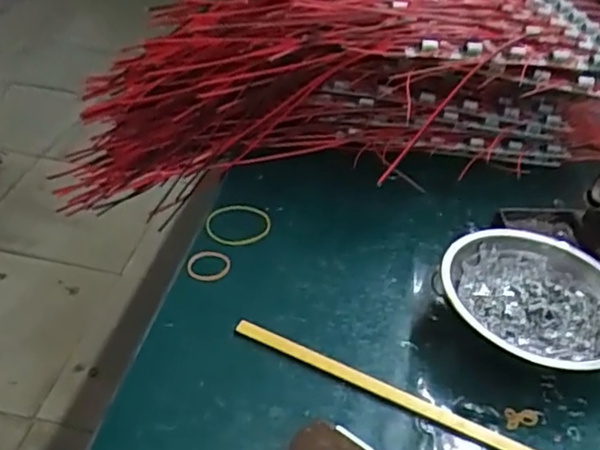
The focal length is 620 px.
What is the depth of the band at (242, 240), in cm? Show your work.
Opposite edges: (204, 227), (271, 223)
Actual size ≈ 5.3 cm
Size in the image = √((271 - 204)² + (227 - 223)²) = 67 px
Depth = focal length × actual size / size in the image = 620 × 5.3 / 67 = 49.0 cm
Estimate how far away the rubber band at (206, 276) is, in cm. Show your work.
Opposite edges: (186, 266), (231, 266)
Actual size ≈ 3.2 cm
Size in the image = 231 - 186 = 45 px
Depth = focal length × actual size / size in the image = 620 × 3.2 / 45 = 44.1 cm
